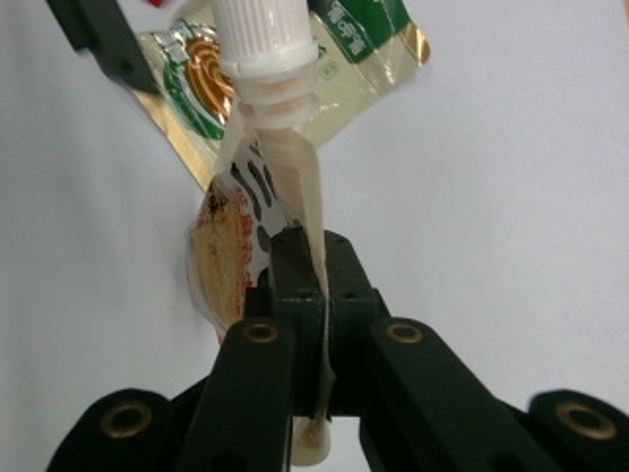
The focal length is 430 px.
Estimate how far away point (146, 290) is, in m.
0.242
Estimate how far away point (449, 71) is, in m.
0.306
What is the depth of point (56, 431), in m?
0.224
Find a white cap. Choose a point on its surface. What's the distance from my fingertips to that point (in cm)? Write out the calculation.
Where the fingertips would meet: pixel (302, 260), depth ≈ 11.2 cm
White cap: pixel (264, 34), depth ≈ 8.2 cm
Ahead = object depth - fingertip depth = 8.2 - 11.2 = -3.0 cm
Right of the fingertips ≈ -1.0 cm
Down from the fingertips ≈ -4.5 cm
Total distance = sqrt(ahead^2 + right^2 + down^2) = sqrt((-3.0)^2 + (-1.0)^2 + (-4.5)^2) = 5.5 cm
